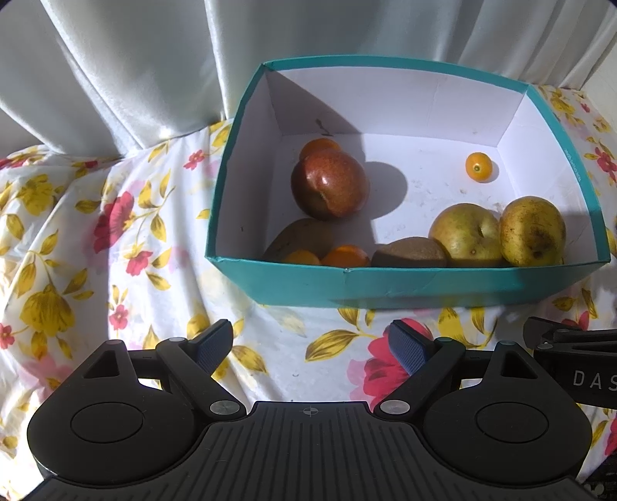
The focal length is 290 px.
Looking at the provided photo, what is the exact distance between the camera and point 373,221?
10.64 inches

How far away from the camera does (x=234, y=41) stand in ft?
0.78

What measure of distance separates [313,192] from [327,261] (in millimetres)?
59

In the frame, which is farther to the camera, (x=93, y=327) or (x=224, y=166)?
(x=93, y=327)

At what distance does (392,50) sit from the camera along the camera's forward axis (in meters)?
0.31

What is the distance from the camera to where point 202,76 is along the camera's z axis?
279mm

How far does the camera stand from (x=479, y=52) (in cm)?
30.0

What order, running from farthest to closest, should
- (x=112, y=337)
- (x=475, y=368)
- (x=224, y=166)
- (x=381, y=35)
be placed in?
1. (x=381, y=35)
2. (x=112, y=337)
3. (x=224, y=166)
4. (x=475, y=368)

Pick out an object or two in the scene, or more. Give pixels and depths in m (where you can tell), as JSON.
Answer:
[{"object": "brown kiwi", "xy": [411, 253], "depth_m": 0.196}, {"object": "teal box", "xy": [386, 283], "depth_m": 0.162}, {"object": "small orange fruit", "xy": [320, 145]}, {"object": "red apple", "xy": [330, 185], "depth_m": 0.225}]

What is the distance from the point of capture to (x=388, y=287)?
16.9 cm

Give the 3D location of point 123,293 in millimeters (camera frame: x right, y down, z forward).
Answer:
(-205, 43, 272)

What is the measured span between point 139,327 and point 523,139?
46.1 centimetres

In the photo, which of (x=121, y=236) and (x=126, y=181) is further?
(x=126, y=181)

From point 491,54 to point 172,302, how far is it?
21.95 inches

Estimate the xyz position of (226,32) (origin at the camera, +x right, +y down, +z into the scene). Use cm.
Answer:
(-8.3, -22.7, 22.1)

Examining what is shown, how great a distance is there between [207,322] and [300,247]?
0.11 metres

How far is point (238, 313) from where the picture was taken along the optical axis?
0.25 metres

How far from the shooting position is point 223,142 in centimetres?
33.5
